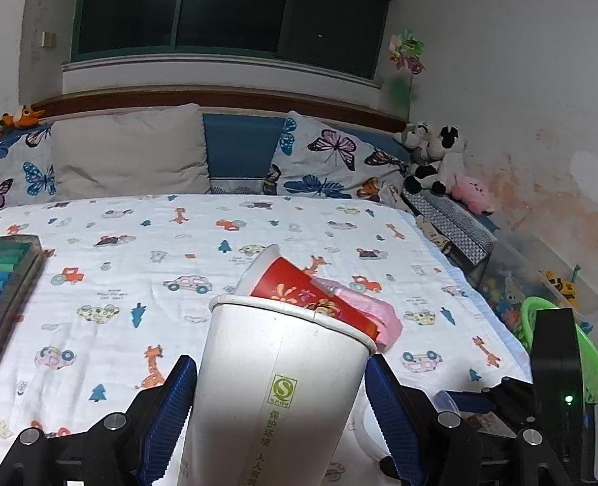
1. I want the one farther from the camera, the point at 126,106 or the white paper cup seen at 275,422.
the point at 126,106
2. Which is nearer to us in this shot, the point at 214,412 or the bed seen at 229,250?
the point at 214,412
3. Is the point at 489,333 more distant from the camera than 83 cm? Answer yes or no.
no
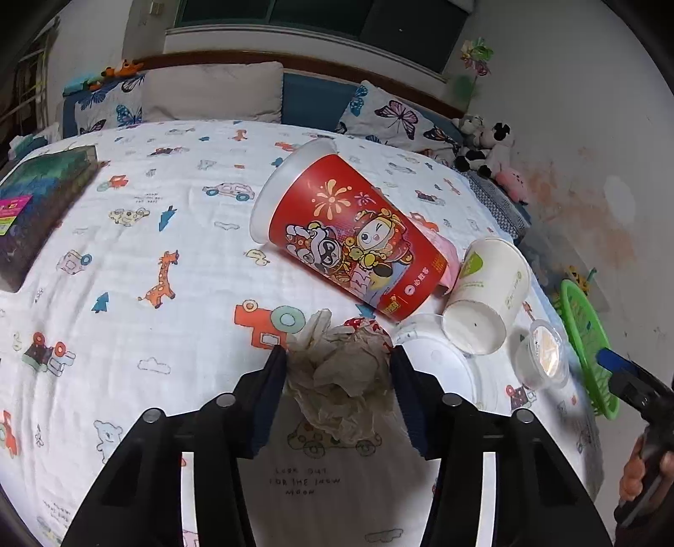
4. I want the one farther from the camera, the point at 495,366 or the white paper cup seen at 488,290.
the point at 495,366
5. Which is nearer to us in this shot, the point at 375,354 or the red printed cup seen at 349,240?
the point at 375,354
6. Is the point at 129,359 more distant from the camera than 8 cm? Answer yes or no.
yes
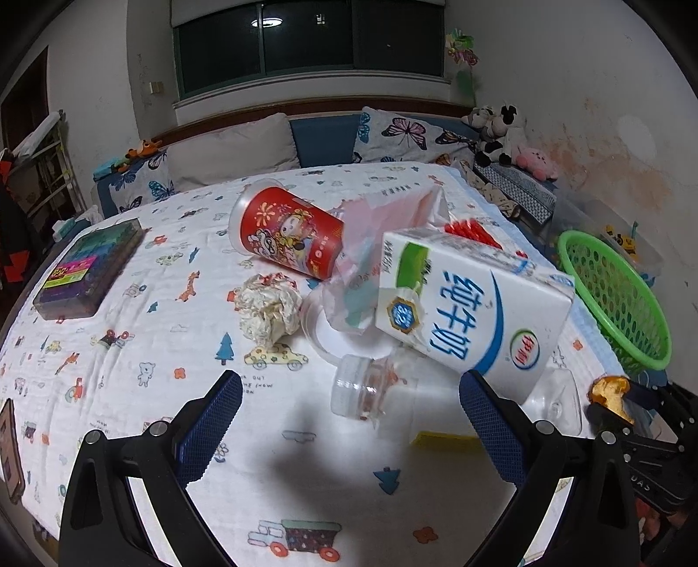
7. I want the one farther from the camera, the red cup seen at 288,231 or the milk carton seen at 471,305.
the red cup
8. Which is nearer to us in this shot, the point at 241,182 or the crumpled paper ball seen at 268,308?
the crumpled paper ball seen at 268,308
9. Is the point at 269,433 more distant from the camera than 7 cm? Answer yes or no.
yes
